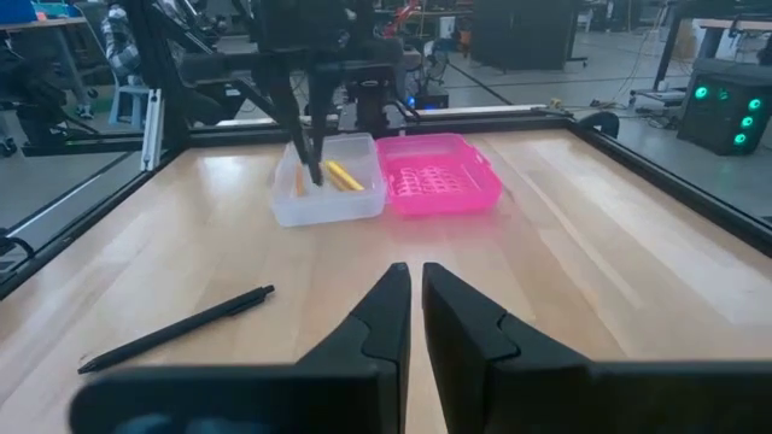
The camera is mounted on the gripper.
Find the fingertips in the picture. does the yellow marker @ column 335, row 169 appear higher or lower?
In the picture, the yellow marker @ column 335, row 169 appears higher than the fingertips.
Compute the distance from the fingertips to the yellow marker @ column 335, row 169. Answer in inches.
About 16.9 in straight-line.
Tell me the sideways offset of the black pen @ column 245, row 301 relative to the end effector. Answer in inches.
4.9 in left to line up with the black pen.
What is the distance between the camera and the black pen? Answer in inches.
It's about 12.3 in away.
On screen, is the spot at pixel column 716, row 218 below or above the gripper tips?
The spot at pixel column 716, row 218 appears above the gripper tips in the 2D image.
